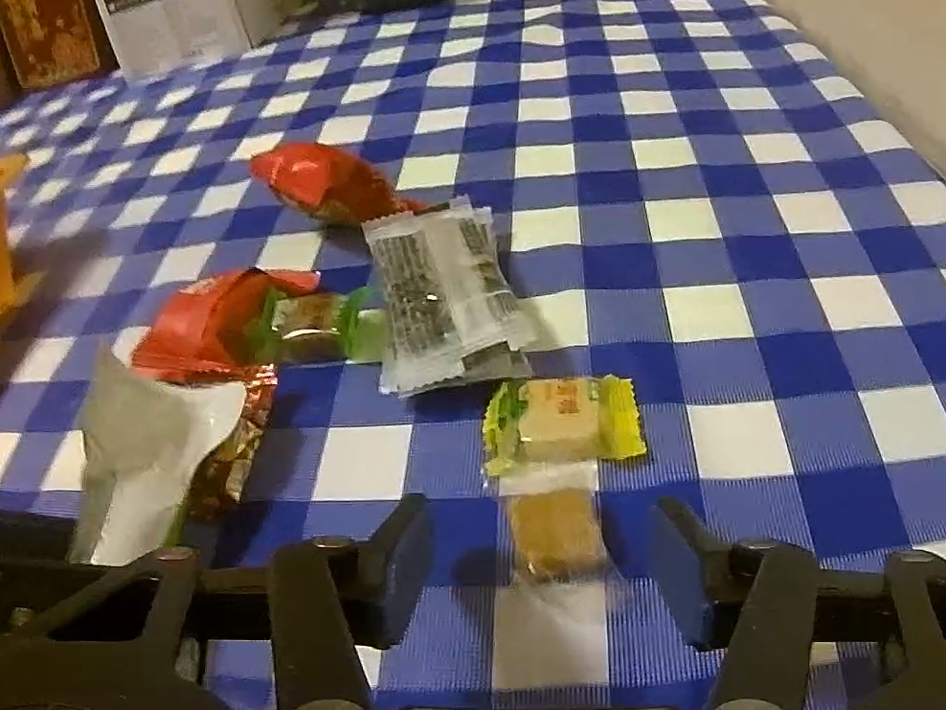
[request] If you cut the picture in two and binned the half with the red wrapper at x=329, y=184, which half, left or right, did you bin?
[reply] left
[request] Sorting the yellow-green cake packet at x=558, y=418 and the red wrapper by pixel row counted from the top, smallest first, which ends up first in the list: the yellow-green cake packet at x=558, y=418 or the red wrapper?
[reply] the red wrapper
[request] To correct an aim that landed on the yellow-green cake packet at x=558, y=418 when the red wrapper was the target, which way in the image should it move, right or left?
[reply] left
